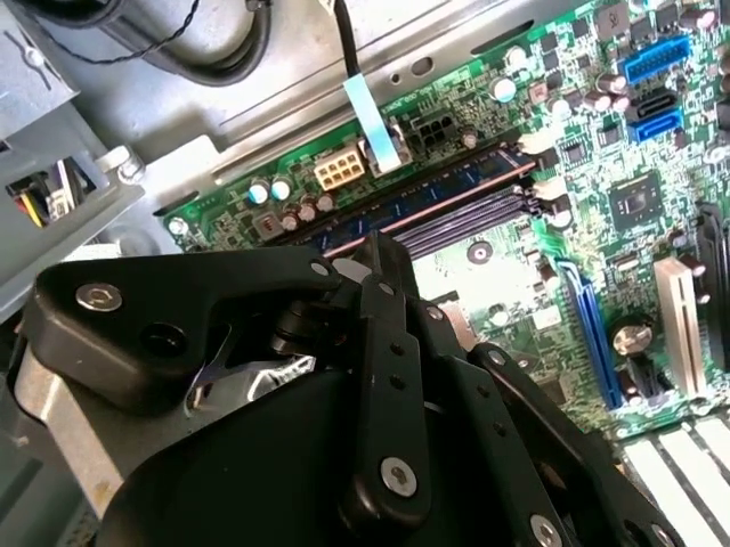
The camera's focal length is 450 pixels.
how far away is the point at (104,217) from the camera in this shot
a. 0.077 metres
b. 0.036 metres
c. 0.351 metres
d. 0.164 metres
d.
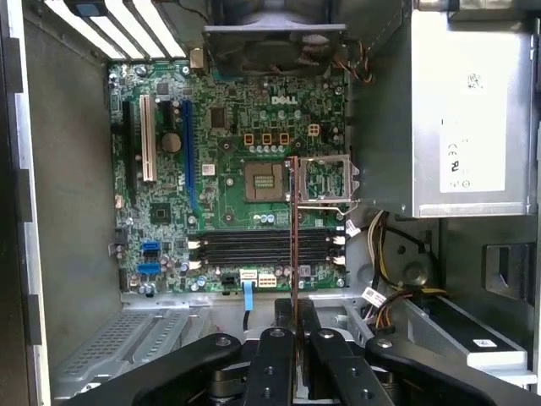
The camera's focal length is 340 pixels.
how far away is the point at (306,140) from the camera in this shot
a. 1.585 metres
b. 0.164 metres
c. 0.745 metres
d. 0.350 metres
d.
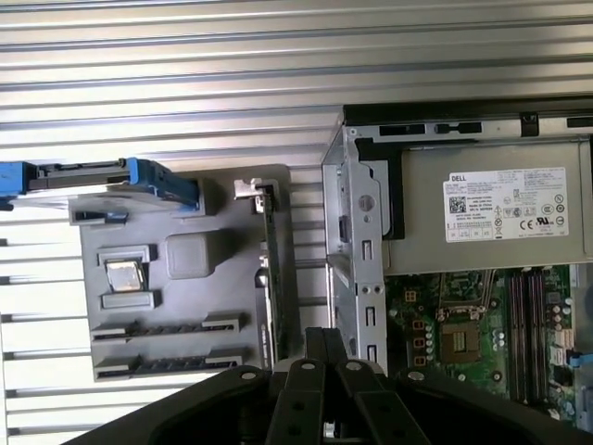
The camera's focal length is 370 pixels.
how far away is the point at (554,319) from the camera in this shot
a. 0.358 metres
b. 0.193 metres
a.
